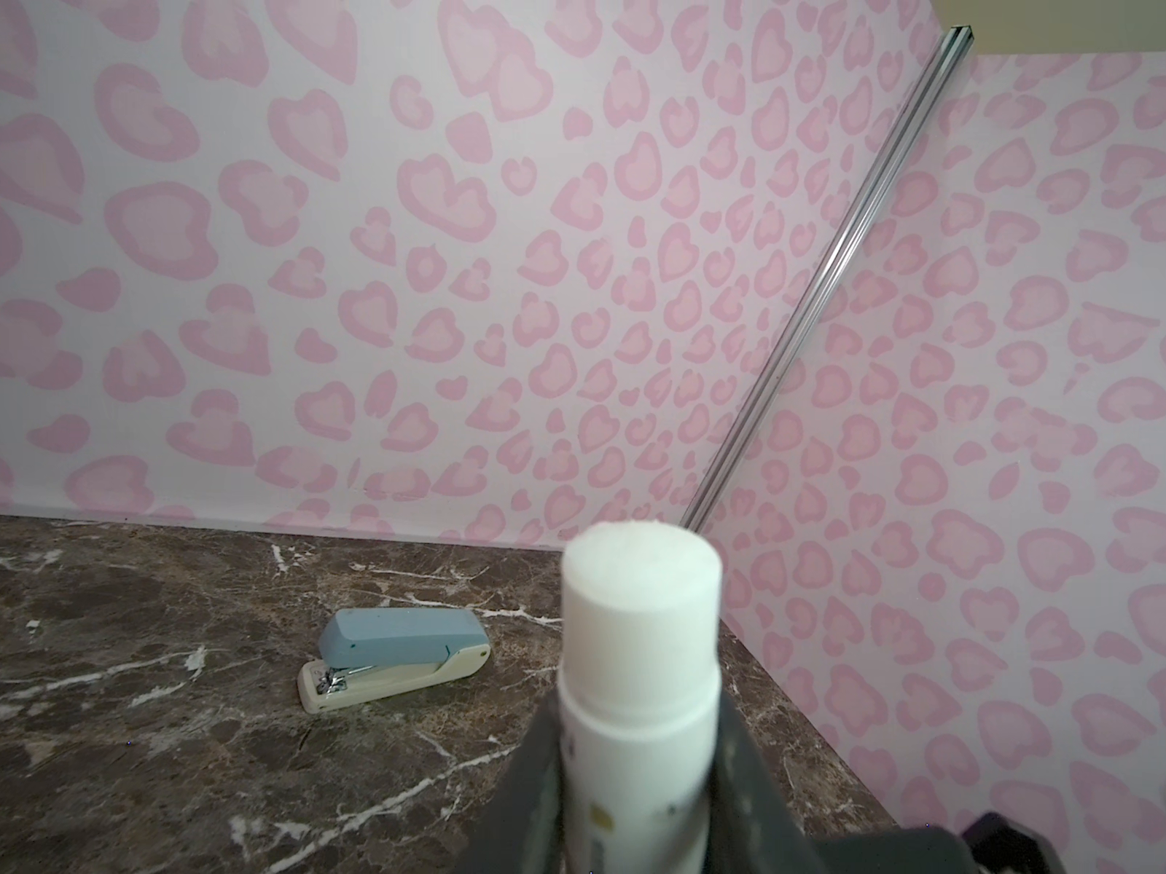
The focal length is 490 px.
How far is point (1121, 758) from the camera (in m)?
0.527
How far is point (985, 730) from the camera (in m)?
0.609
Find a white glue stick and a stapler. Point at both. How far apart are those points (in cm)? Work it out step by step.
White glue stick: at (640, 590), depth ≈ 6.4 cm
Stapler: at (392, 650), depth ≈ 39.9 cm
Offset in the image plane ≈ 24.4 cm
Depth offset = 39.9 − 6.4 = 33.5 cm
Total distance = √(offset in the image plane² + depth offset²) = √(24.4² + 33.5²) = 41.4 cm
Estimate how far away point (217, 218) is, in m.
0.419
